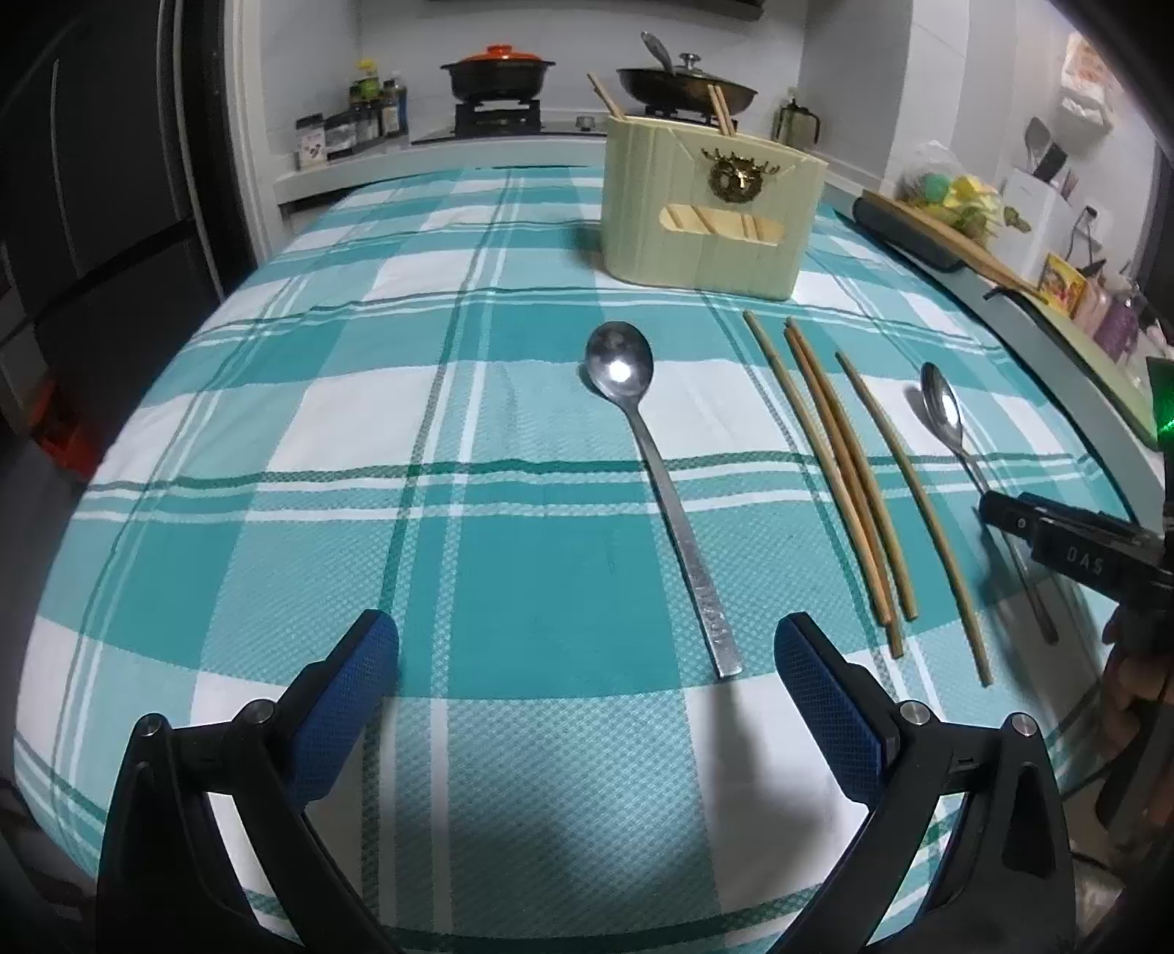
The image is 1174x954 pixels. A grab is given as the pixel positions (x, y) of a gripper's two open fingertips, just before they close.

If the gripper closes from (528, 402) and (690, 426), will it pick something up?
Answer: No

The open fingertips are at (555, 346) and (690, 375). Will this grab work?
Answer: Yes

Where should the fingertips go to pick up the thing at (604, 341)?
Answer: [[559, 361], [676, 369]]

